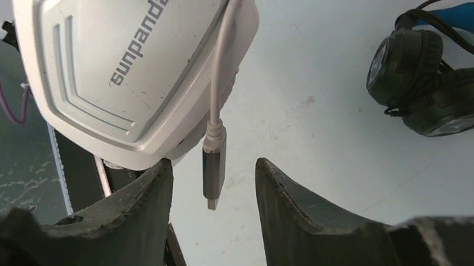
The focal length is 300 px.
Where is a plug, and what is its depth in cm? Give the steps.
Location: (214, 141)
Opposite edges: (203, 165), (225, 165)
Size in pixels = 225 - 203 = 22 px
Real size ≈ 1.0 cm
Depth = focal length * real size / size in pixels = 300 * 1.0 / 22 = 13.6 cm
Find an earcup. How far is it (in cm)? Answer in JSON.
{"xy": [459, 102], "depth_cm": 31.9}
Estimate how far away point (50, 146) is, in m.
0.522
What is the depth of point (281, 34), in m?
0.492
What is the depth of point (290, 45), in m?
0.482
